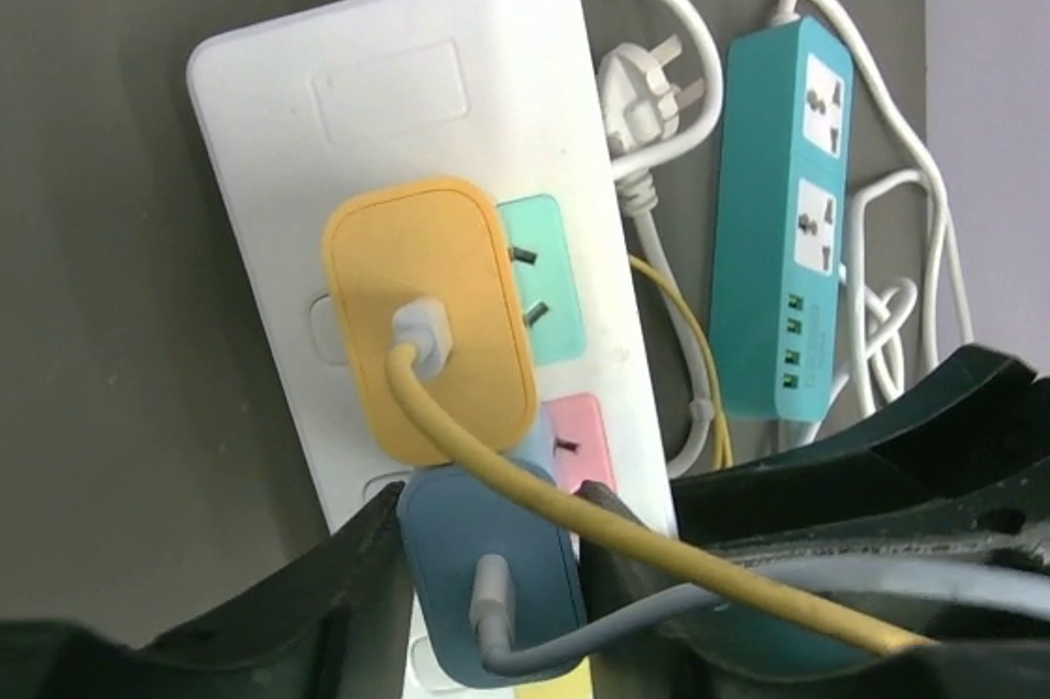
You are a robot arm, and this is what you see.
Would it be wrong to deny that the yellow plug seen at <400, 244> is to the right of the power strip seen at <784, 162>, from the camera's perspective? No
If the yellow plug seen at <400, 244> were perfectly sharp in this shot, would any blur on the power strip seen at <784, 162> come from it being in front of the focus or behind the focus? Behind the focus
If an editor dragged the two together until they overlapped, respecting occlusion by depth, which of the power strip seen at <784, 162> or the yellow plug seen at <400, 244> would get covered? The power strip
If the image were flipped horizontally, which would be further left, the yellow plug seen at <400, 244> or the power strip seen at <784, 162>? The power strip
